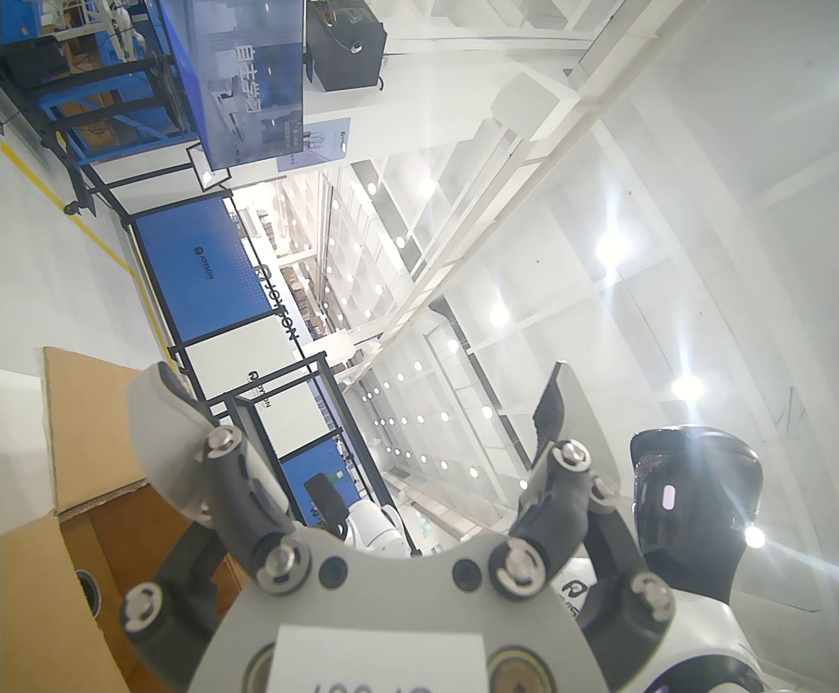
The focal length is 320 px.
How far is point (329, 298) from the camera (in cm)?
686.2
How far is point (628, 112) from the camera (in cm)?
389.3
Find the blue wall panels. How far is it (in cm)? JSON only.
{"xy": [197, 276], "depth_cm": 300.8}
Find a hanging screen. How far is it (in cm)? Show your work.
Position in the image: (242, 79)
Opposite edges: (184, 84), (301, 84)
Size in pixels = 301 - 184 = 117 px
Actual size: about 81.1 cm
Depth = focal length * actual size / size in pixels = 320 * 81.1 / 117 = 221.8 cm
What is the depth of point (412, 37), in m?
2.980
